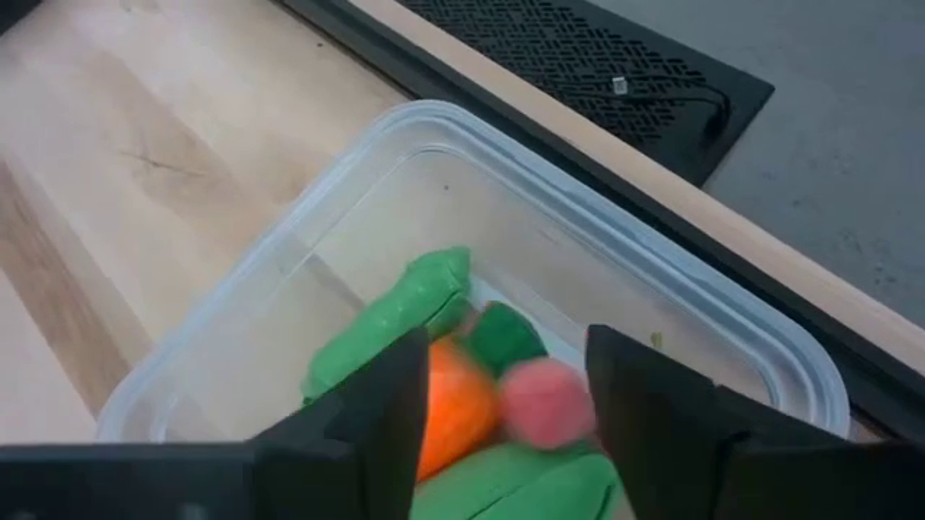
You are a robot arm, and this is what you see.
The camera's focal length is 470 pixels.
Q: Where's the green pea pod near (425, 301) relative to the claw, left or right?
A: To reach the green pea pod near (425, 301), the hand has to go left.
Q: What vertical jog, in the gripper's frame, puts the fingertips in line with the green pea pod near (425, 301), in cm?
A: In the gripper's own frame, the vertical correction needed to align with the green pea pod near (425, 301) is 2.4 cm down.
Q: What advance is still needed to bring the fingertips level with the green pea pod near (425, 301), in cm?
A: The forward offset of the green pea pod near (425, 301) from the gripper's fingertips along the gripper's axis is 7.5 cm.
